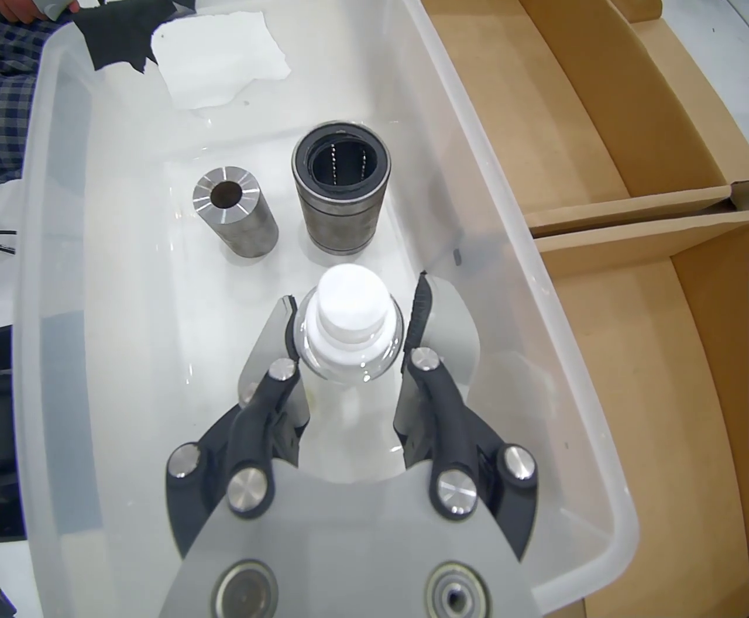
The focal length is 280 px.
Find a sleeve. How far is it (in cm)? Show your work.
Position in the image: (237, 213)
Endpoints: (215, 233), (261, 191)
Size in the image = √((261 - 215)² + (233 - 191)²) = 62 px
True size ≈ 3.6 cm
Distance from the camera = focal length × true size / size in the image = 280 × 3.6 / 62 = 16.3 cm
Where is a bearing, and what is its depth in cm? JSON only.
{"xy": [342, 192], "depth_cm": 13.9}
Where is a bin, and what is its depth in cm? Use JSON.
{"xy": [145, 328], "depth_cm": 18.4}
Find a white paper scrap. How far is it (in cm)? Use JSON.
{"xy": [218, 58], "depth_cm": 16.1}
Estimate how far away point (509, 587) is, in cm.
4.4
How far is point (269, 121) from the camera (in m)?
0.212
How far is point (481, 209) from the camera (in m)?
0.123
